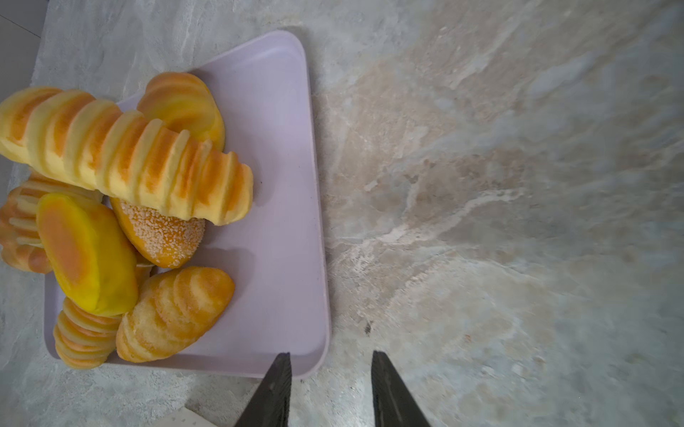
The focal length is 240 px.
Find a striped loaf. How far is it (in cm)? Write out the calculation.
Pixel: (96, 147)
Endpoints: (112, 196), (139, 111)
Span in pixels = √((139 - 112)² + (196 - 111)²) = 89 px
True span ≈ 5.9 cm
Depth = focal length × true span / span in pixels = 240 × 5.9 / 89 = 15.9 cm
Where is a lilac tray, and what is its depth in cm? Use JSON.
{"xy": [267, 249], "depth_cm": 21.4}
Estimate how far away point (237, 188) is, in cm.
19.2
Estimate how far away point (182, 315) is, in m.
0.197
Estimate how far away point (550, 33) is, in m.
0.154
